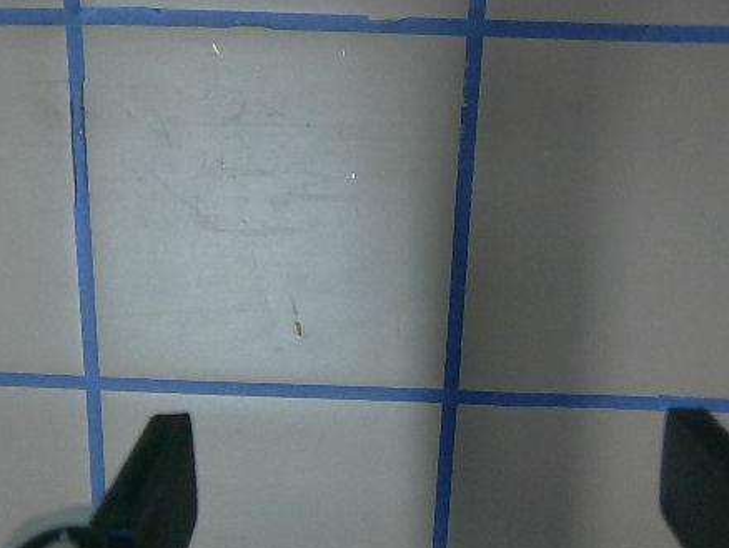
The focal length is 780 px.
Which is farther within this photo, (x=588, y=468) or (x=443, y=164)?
(x=588, y=468)

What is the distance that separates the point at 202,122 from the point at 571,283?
0.257 m

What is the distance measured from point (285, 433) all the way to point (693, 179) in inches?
12.44

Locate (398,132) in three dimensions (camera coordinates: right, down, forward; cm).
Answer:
(2.1, -8.8, 47.9)

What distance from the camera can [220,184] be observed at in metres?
0.492

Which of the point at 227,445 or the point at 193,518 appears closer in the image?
the point at 193,518

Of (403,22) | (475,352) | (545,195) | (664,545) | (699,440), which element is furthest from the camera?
(664,545)

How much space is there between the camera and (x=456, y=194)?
0.489 m

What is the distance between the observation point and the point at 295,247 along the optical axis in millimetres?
503

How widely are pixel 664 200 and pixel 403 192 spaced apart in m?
0.164

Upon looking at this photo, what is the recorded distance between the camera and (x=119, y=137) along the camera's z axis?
0.484 meters

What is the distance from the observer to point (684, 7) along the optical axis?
1.478 ft

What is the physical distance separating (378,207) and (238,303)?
0.113 metres

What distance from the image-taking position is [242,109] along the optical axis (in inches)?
18.78

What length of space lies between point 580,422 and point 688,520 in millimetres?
416

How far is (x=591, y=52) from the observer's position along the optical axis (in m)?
0.460

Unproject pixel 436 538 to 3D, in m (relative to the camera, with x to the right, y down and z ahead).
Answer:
(0.052, 0.189, 0.566)

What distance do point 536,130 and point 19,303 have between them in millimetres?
355

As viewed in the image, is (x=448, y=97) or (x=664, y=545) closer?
(x=448, y=97)

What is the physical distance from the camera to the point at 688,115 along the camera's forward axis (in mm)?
470

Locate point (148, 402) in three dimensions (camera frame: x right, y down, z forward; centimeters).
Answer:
(-14.7, 8.7, 53.9)

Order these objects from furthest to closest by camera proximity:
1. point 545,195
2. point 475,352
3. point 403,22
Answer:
point 475,352
point 545,195
point 403,22

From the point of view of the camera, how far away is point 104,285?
0.515 m
